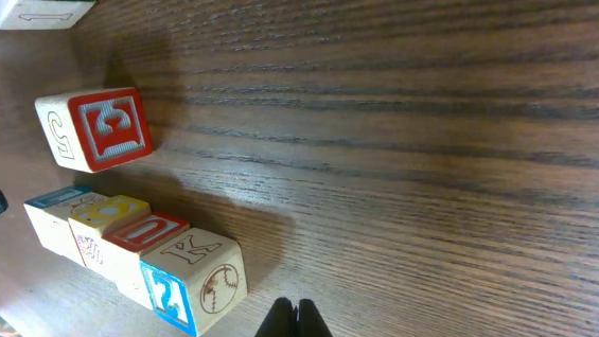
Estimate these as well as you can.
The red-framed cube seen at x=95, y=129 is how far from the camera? about 13.6 cm
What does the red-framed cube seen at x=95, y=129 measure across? about 4.1 cm
